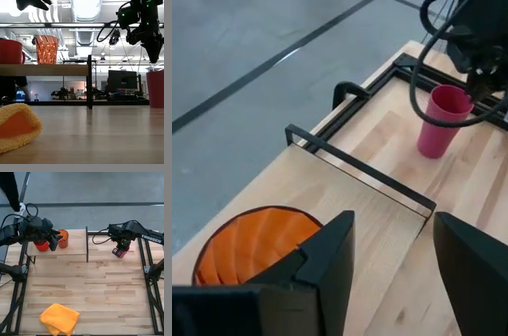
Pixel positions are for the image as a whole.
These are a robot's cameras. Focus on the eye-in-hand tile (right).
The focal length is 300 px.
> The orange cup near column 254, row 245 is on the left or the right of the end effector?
Left
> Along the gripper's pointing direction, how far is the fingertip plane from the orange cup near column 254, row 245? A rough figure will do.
11 centimetres
